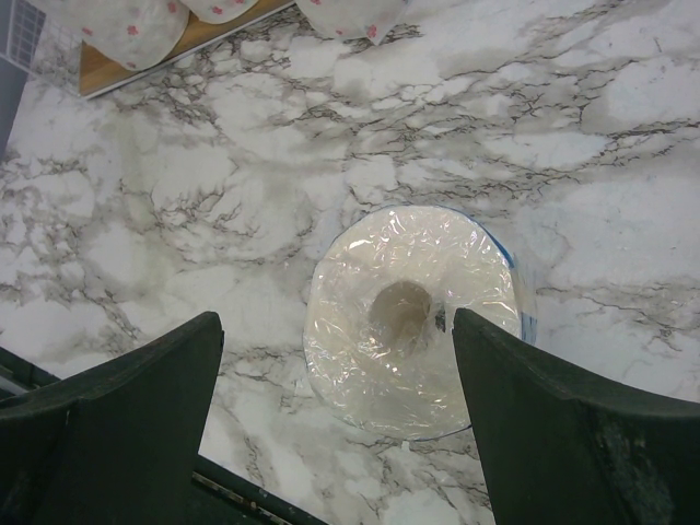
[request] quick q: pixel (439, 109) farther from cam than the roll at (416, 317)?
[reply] Yes
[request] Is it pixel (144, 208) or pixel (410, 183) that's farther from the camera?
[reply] Pixel (144, 208)
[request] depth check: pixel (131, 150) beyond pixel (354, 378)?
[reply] Yes
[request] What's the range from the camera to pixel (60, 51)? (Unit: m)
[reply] Around 0.551 meters
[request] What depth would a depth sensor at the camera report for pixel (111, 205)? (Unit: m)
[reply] Around 0.460 meters
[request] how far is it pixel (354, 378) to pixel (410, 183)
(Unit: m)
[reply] Around 0.171 meters
